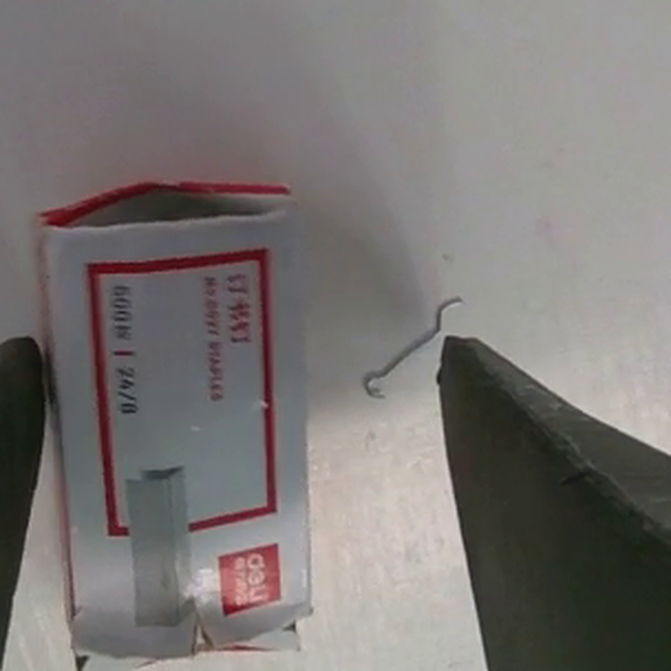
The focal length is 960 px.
* **the red-and-white staple box located at (173, 422) measured width:** 1.4 inches.
* **3D distance between the single bent loose staple located at (413, 347) and the red-and-white staple box located at (173, 422):** 1.7 inches.
* **the red-and-white staple box located at (173, 422) actual length:** 2.8 inches.
